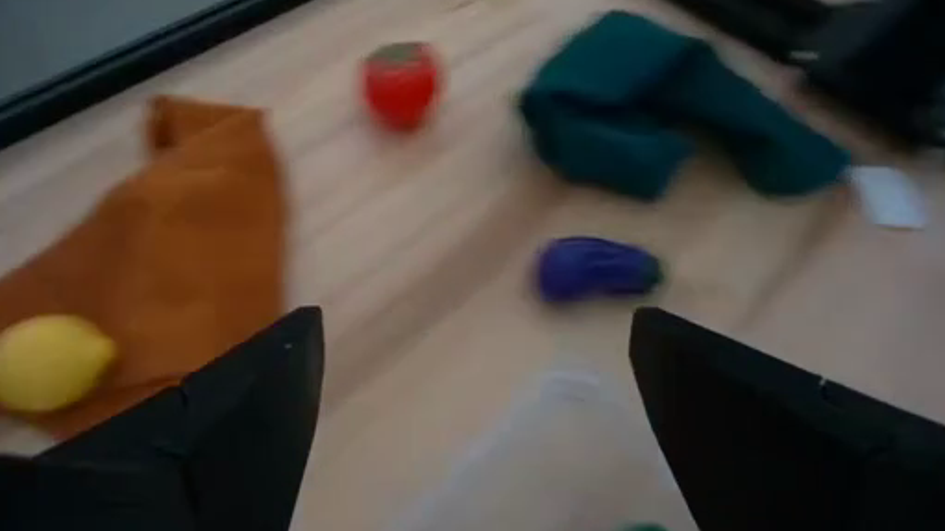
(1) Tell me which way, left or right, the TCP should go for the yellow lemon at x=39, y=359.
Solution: Relative to the end effector, the yellow lemon at x=39, y=359 falls on the left.
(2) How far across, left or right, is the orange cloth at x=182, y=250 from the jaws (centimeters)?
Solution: In the left-right direction, the orange cloth at x=182, y=250 is displaced from the claw by 13.2cm to the left.
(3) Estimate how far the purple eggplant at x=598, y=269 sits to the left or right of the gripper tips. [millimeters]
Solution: Measured left/right from the fingertips, the purple eggplant at x=598, y=269 sits 82mm to the right.
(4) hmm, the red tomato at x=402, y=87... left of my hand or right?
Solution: Measured against the claw, the red tomato at x=402, y=87 lies left.
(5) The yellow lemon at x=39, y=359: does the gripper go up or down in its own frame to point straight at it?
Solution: In the gripper's frame, pointing straight at the yellow lemon at x=39, y=359 requires the gripper to move down.
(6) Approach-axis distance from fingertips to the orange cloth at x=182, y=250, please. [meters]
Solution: The forward offset of the orange cloth at x=182, y=250 from the gripper's fingertips along the gripper's axis is 0.181m.
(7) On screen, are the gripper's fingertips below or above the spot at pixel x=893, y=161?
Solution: In the photo, the gripper's fingertips are below the spot at pixel x=893, y=161.
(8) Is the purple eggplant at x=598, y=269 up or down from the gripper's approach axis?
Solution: In the gripper's own frame, the vertical direction toward the purple eggplant at x=598, y=269 is down.
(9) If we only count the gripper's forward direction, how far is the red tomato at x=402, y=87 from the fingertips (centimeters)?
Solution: Measured along the approach axis, the fingertips are short of the red tomato at x=402, y=87 by 28.7cm.
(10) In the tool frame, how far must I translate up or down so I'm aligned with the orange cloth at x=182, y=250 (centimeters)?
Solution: The up/down move of the end effector in its own frame that lines it up with the orange cloth at x=182, y=250 is 5.2cm down.
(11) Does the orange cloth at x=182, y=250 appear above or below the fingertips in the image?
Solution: In the image, the orange cloth at x=182, y=250 is above the fingertips.
